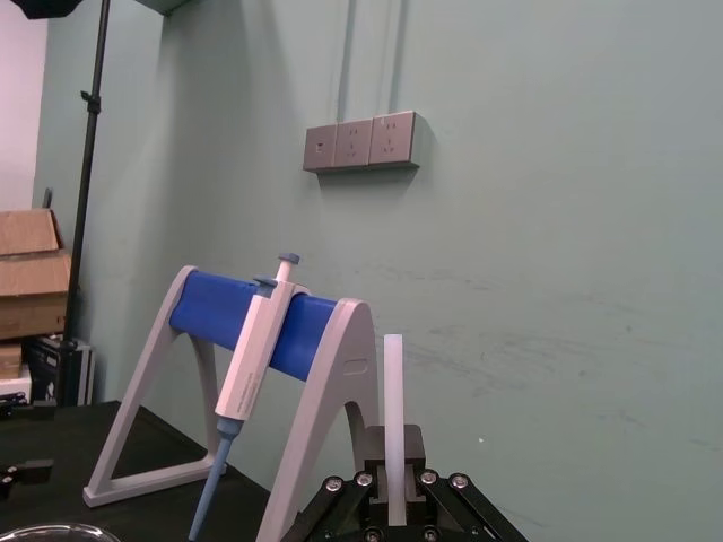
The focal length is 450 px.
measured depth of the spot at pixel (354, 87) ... 88 centimeters
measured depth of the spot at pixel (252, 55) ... 109 centimeters
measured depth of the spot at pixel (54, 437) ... 62 centimeters
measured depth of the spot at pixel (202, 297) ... 49 centimeters
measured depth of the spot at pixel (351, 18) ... 89 centimeters
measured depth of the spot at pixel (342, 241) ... 87 centimeters
